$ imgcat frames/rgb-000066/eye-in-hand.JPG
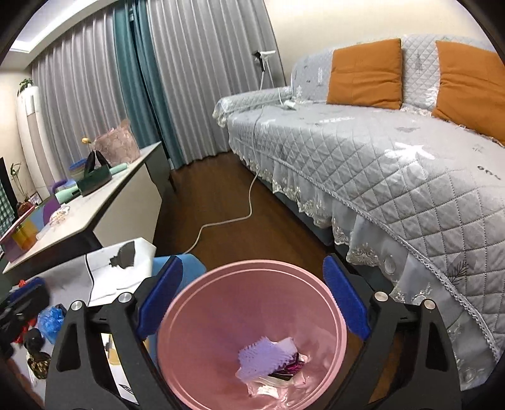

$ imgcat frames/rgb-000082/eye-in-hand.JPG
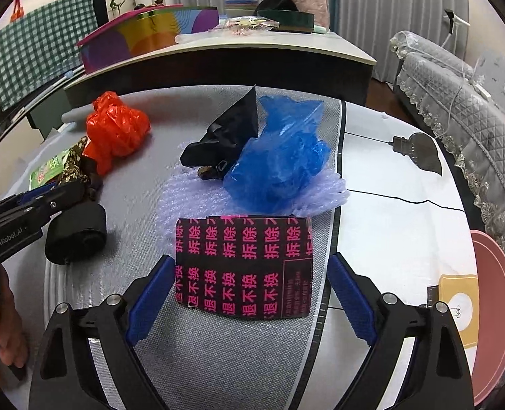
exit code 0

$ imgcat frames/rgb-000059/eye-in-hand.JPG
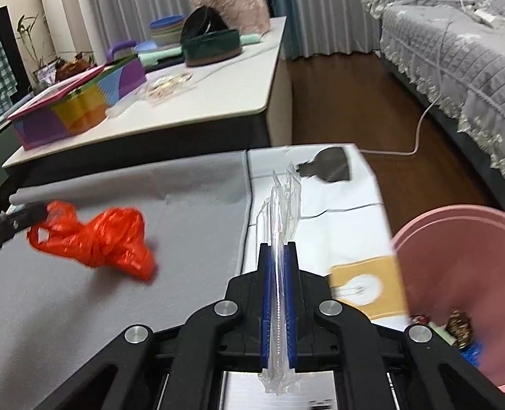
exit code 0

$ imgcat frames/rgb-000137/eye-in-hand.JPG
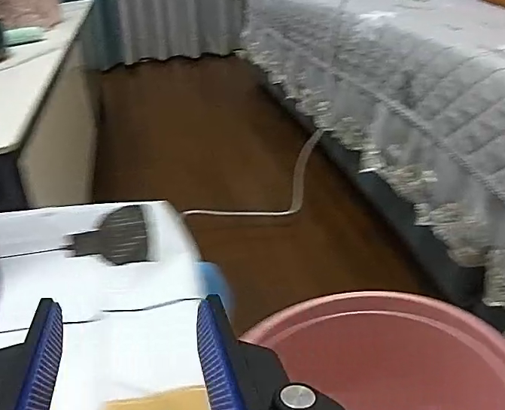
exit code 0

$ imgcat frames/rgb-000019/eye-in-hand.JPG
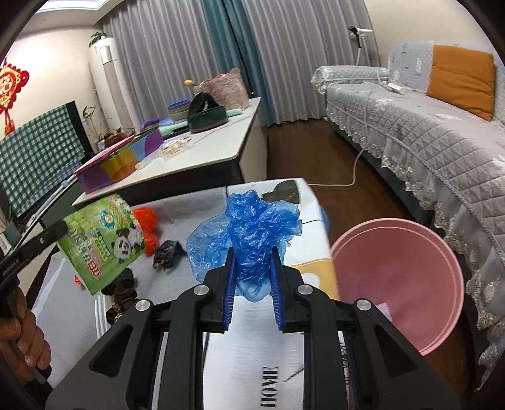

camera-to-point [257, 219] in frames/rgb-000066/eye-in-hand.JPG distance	89.8 cm
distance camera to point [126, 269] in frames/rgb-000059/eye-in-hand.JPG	28.9 cm
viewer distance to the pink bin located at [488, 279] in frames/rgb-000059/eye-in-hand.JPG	31.7 cm
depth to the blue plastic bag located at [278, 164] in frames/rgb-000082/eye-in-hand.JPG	10.9 cm
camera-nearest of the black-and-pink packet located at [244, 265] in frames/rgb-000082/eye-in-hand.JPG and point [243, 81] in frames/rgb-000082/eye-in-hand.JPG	The black-and-pink packet located at [244, 265] in frames/rgb-000082/eye-in-hand.JPG
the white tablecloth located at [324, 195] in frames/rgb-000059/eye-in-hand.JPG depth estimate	31.5 cm
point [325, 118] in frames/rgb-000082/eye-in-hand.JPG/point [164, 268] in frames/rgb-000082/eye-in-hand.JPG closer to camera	Point [164, 268] in frames/rgb-000082/eye-in-hand.JPG
